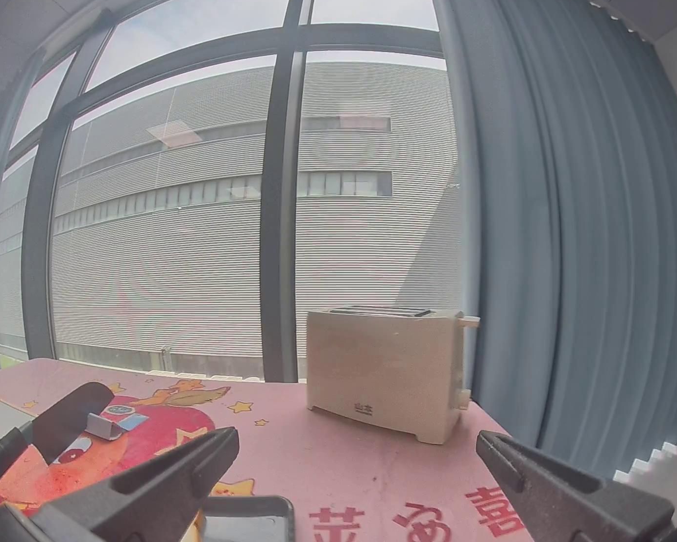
Not the pixel distance, the real one: how far is the point at (547,291) from the point at (303,273)? Give it in centimetres. Just the number. 73.7
In terms of distance from the camera, does the point at (547,291) exceed the point at (317,88)? Reply YES or NO. NO.
How much distance lies between the point at (498,141) and the point at (458,366), point to point? Give it in centimetres. Just the number. 60.7
Which sits further from the lens, the point at (458,366) or the point at (302,472)? point at (458,366)
